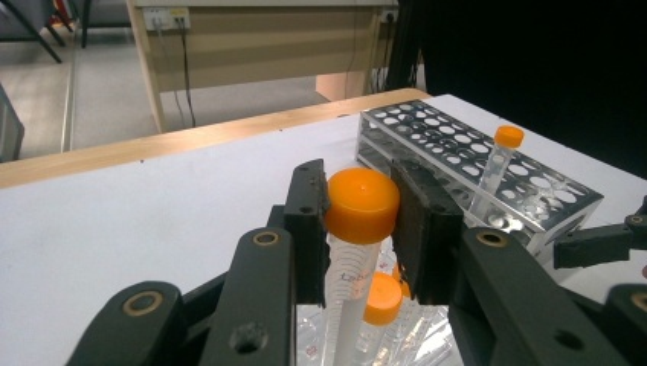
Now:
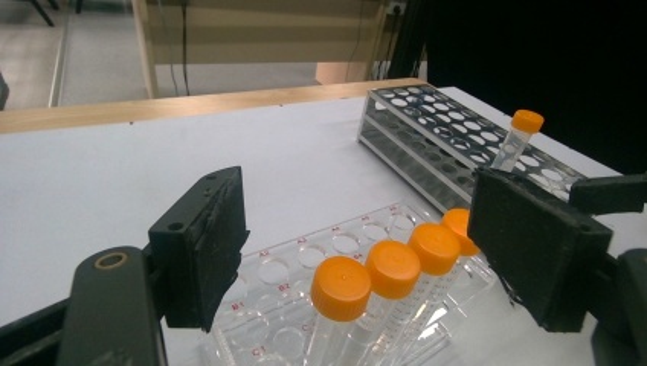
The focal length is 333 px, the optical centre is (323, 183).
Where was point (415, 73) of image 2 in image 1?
[413, 78]
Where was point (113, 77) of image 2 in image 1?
[120, 106]
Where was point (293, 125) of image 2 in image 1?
[294, 149]
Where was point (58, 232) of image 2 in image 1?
[84, 273]
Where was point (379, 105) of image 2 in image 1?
[372, 125]
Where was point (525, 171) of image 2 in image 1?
[514, 181]
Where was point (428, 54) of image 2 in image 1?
[423, 57]
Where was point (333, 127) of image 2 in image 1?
[332, 147]
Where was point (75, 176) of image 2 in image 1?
[95, 218]
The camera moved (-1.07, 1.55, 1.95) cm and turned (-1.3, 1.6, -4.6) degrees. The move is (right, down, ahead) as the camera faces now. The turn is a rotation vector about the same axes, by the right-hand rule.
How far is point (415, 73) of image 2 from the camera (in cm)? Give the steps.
Match in image 1: (413, 78)
Lens distortion: small
Without the rotation = (413, 78) rotated by (1.3, -1.6, 4.6) degrees = (412, 78)
Disparity in y = 78 - 73 = 5 px, too small to triangulate
Depth by eye ~ 162.3 cm
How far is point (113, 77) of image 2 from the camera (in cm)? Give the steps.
Match in image 1: (120, 106)
Lens distortion: small
Without the rotation = (120, 106) rotated by (1.3, -1.6, 4.6) degrees = (113, 80)
Disparity in y = 80 - 77 = 3 px, too small to triangulate
Depth by eye ~ 209.4 cm
